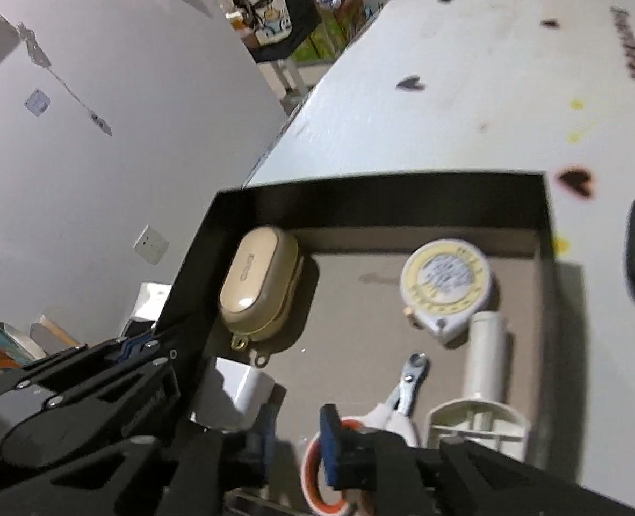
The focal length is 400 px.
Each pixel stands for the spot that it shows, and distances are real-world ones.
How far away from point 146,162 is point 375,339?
3.299 feet

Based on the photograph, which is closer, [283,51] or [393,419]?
[393,419]

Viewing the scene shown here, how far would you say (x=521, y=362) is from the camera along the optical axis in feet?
0.607

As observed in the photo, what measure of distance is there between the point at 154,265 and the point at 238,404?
1011 mm

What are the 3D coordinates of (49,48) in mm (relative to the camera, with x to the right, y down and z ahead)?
(-632, -544, 715)

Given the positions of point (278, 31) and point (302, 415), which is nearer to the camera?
point (302, 415)

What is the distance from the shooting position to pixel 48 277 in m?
0.838

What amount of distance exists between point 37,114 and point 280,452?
37.75 inches

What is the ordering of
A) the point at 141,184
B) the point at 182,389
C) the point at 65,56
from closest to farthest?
the point at 182,389 → the point at 65,56 → the point at 141,184

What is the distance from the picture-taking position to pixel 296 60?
1882mm

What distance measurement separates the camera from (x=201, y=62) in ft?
3.617

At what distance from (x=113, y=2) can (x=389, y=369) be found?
3.700 ft

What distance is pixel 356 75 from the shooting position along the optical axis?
0.412 m

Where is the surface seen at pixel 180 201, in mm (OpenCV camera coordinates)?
(-409, -180, 1156)

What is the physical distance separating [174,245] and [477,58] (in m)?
1.017

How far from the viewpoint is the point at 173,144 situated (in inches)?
43.08

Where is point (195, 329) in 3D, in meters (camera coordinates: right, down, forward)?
(-0.073, 0.042, 0.230)

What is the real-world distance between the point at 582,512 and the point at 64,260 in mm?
1074

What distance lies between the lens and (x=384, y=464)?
7.4 cm

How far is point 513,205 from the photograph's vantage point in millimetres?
191

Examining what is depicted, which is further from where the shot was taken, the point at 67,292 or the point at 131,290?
the point at 131,290

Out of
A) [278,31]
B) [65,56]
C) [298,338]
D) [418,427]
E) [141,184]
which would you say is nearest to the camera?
[418,427]

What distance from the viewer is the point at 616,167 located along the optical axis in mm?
230
